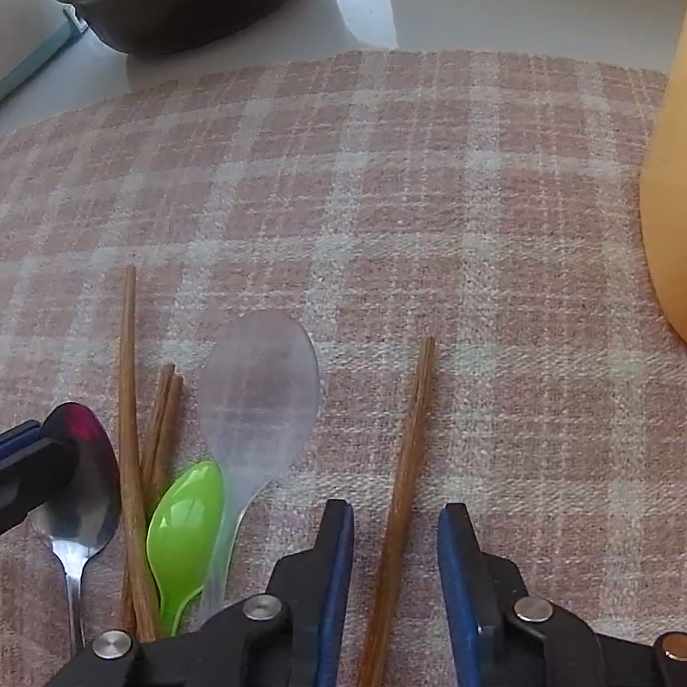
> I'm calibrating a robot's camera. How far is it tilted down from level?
65°
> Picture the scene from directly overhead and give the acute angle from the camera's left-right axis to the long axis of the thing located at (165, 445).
83°
